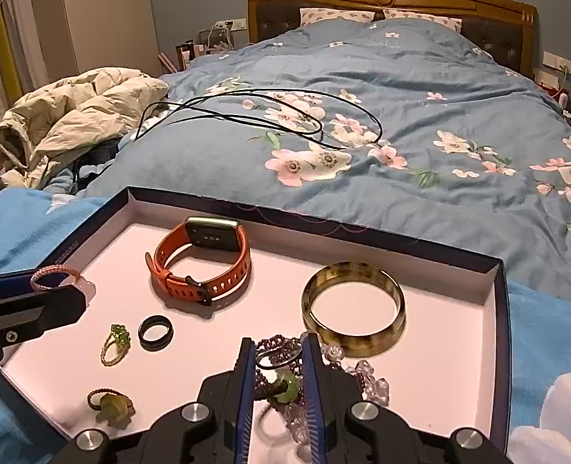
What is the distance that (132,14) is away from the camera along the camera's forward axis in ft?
7.03

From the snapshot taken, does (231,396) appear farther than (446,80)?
No

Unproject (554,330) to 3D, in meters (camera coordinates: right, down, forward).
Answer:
(0.181, 0.060, 0.171)

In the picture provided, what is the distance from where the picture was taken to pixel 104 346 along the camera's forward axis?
0.18 metres

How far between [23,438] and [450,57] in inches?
66.11

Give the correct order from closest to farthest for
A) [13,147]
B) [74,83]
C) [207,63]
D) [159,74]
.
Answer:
1. [13,147]
2. [74,83]
3. [207,63]
4. [159,74]

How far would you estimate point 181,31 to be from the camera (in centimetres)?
237.0

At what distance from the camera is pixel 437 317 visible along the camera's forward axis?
0.19 meters

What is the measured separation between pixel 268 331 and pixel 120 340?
0.09 meters

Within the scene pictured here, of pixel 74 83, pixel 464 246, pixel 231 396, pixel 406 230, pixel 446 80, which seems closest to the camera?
pixel 231 396

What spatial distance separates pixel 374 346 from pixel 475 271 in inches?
3.28

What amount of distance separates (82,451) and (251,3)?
8.253 ft

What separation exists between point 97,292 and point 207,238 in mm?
93

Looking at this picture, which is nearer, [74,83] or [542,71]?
[74,83]

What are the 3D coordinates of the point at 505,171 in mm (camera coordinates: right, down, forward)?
(426, -127, 564)

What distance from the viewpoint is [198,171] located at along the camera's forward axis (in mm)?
482

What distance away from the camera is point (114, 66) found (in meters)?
2.18

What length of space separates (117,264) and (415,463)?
249 mm

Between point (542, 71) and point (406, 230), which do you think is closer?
point (406, 230)

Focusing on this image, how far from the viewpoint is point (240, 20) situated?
214.0cm

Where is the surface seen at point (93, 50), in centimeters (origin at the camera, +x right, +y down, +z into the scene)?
(-136.5, -135.8, 196.1)

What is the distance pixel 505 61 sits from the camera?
1494 mm

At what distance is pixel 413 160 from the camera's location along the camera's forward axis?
1.973ft
